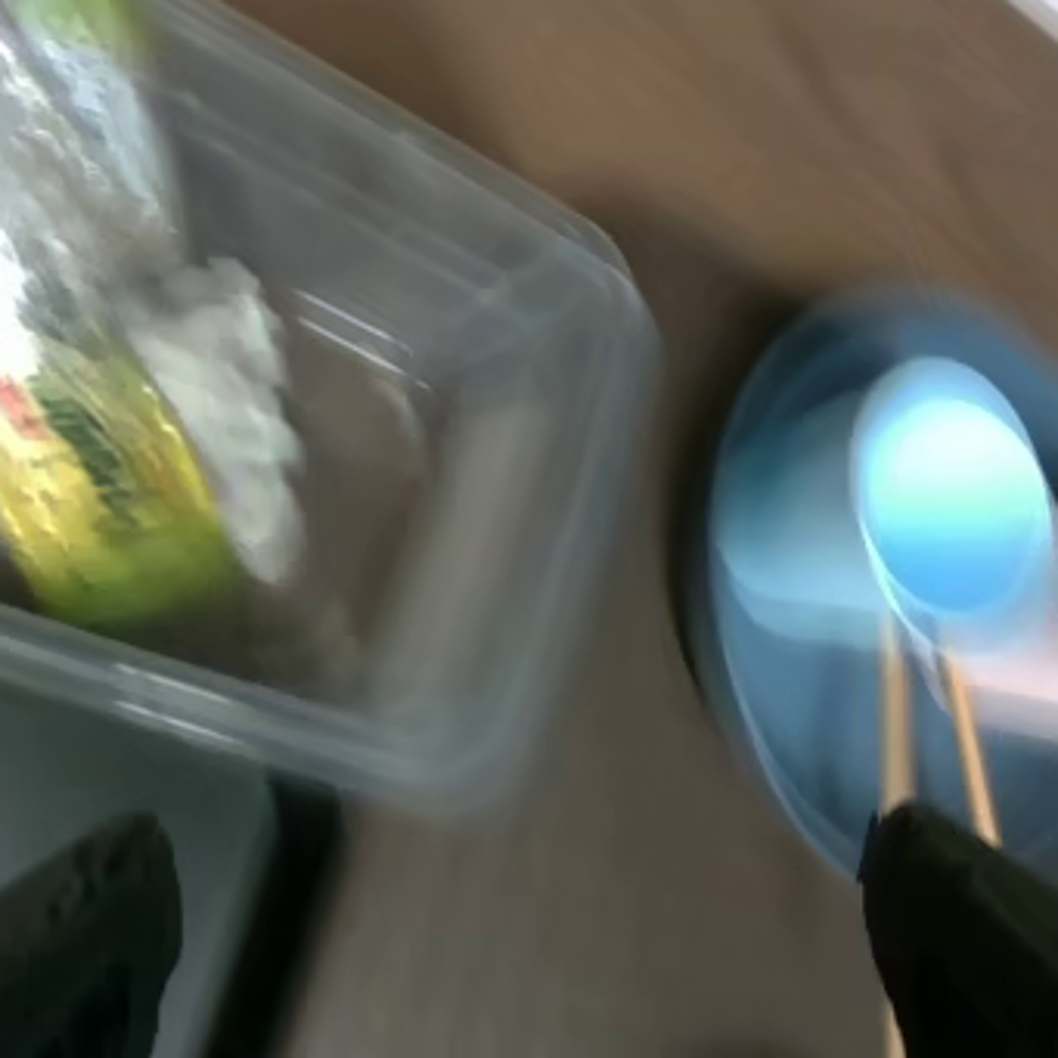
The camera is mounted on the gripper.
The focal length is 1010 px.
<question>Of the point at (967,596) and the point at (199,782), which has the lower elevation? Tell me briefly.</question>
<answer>The one that's lower is the point at (199,782).</answer>
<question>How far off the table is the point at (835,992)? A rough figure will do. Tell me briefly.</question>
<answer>Relative to the table, the height of the point at (835,992) is 0 mm.</answer>
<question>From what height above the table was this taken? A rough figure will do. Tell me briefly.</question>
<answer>The lens's height over the table is 292 mm.</answer>
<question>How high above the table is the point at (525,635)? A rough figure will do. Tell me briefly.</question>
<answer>Measured up from the table, the point at (525,635) is at 95 mm.</answer>
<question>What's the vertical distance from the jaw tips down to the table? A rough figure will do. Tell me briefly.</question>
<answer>The fingertips are 202 mm off the table.</answer>
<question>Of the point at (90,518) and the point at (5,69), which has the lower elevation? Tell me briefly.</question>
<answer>The one that's lower is the point at (90,518).</answer>
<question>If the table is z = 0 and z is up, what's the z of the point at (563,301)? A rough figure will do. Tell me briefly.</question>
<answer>The point at (563,301) is 79 mm above the table.</answer>
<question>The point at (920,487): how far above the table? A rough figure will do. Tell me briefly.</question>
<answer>The point at (920,487) is 71 mm above the table.</answer>
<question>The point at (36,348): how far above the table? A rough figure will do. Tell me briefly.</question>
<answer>The point at (36,348) is 48 mm above the table.</answer>
